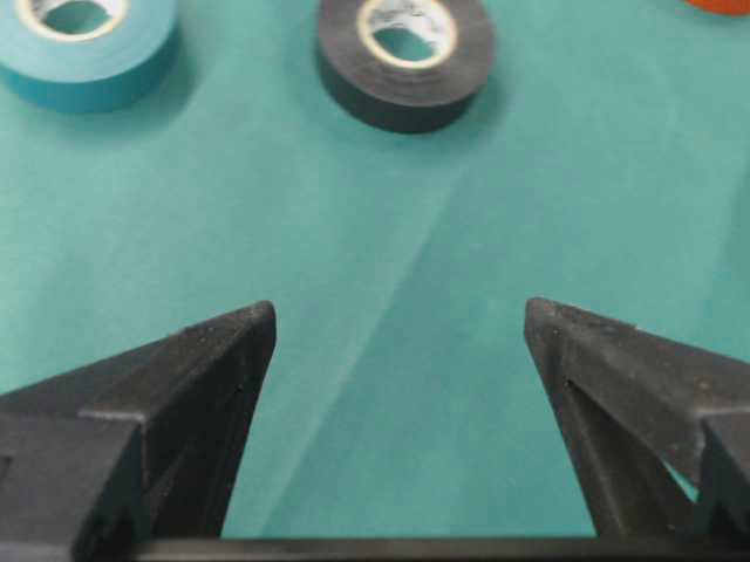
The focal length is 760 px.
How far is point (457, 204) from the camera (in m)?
0.289
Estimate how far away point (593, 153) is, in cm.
30.8
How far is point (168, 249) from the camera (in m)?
0.263
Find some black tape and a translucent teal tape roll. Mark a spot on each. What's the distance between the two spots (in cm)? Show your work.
Black tape: at (394, 98), depth ~ 27.9 cm
Translucent teal tape roll: at (100, 69), depth ~ 26.3 cm
Difference across the image ~ 10.3 cm
Depth difference = 27.9 - 26.3 = 1.6 cm
Total distance = sqrt(difference across the image**2 + depth difference**2) = sqrt(10.3**2 + 1.6**2) = 10.4 cm
